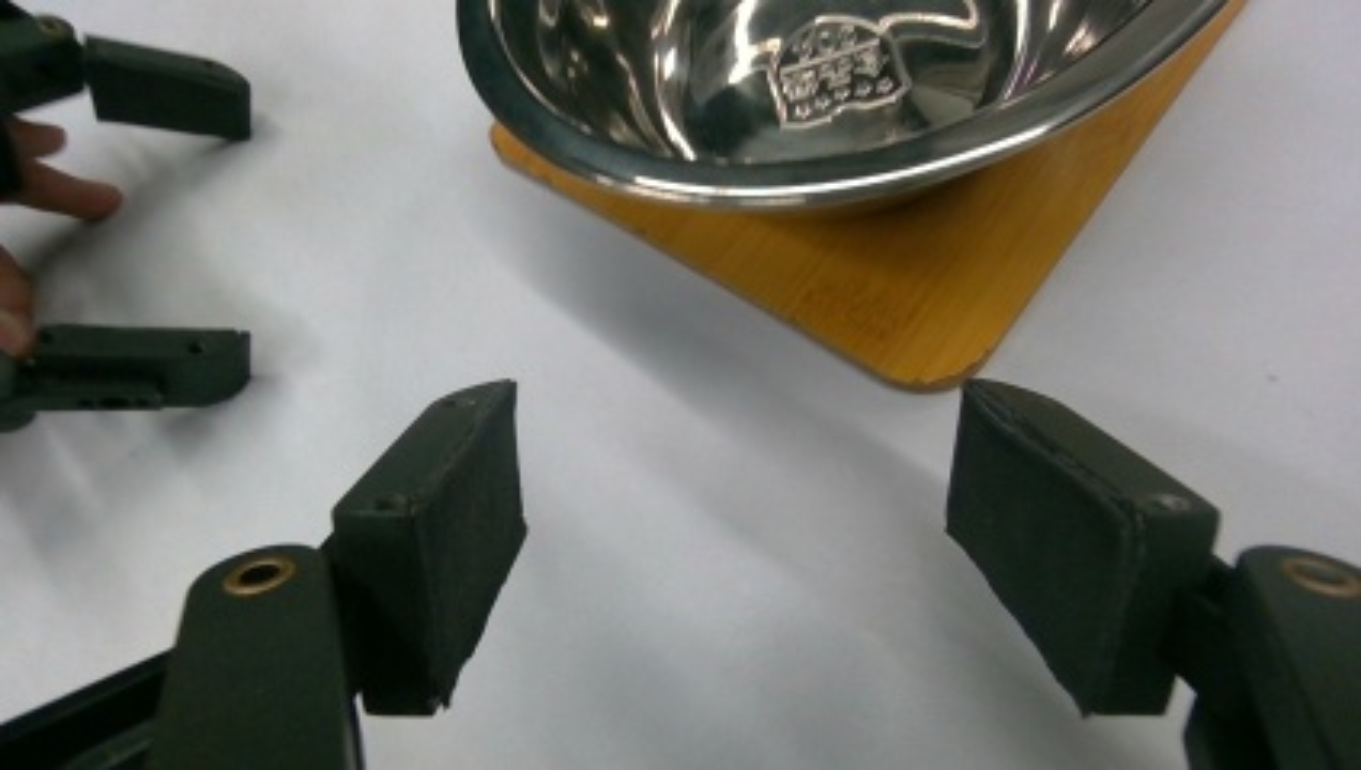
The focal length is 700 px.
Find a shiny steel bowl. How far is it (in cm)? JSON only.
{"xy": [707, 104], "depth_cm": 16.4}
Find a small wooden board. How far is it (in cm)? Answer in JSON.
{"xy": [903, 280], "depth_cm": 13.7}
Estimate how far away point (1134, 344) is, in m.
0.123
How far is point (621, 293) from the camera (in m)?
0.158
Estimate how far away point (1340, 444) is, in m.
0.109
